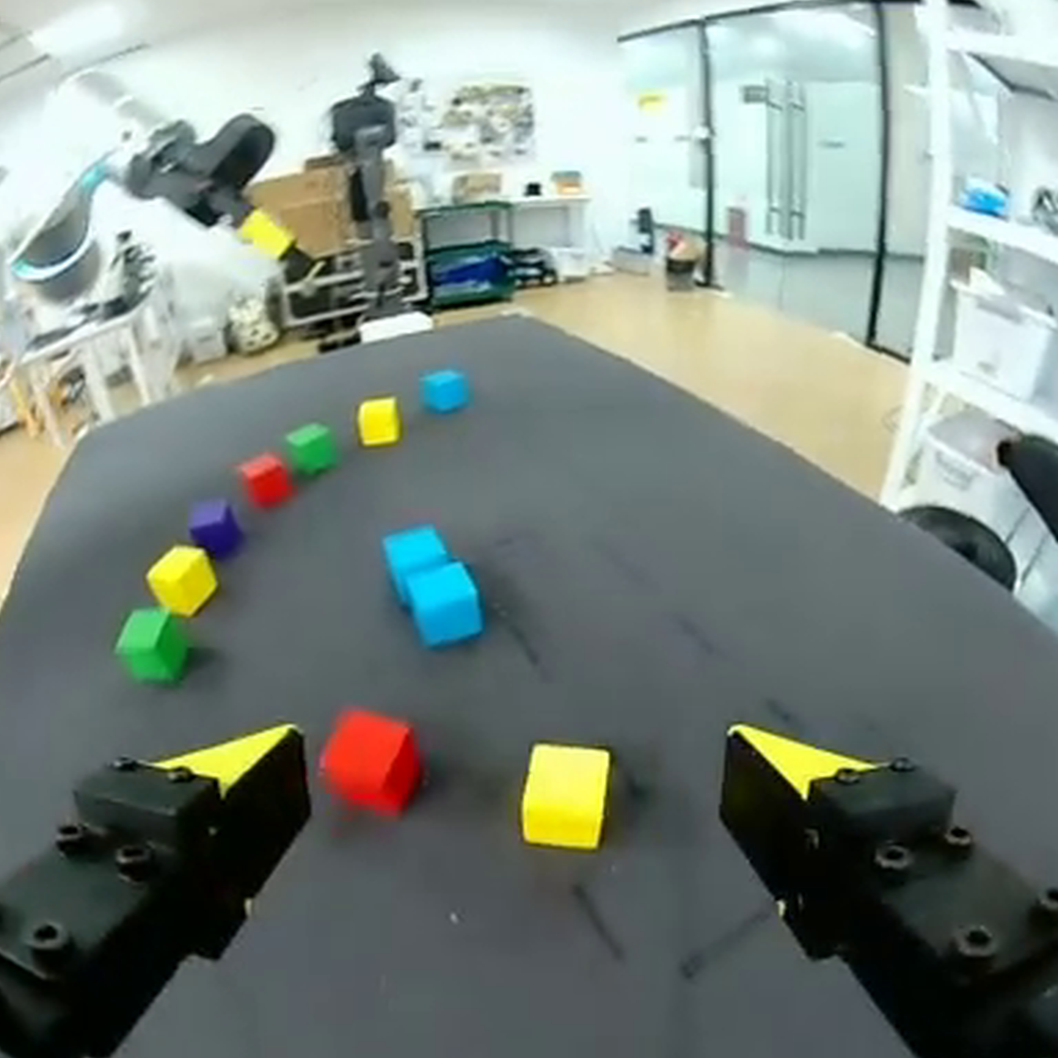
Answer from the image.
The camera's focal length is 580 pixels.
When the purple cube near 216,530 is dragged toward the photo's centre, which side of it trails, right or left?
=> left
When painting this scene from back to front, would the small yellow cube near 381,414 be painted after the blue cube near 442,593?
=> no
After a quarter turn clockwise of the image, which of the red cube near 367,759 or the purple cube near 216,530 lies closer to the left edge?
=> the red cube
Looking from the camera, should the label 'the small yellow cube near 381,414 is on the left of the purple cube near 216,530' be rejected?
=> yes
Pulled directly away from the camera, would the blue cube near 442,593 lead the way ahead of the small yellow cube near 381,414?
=> no
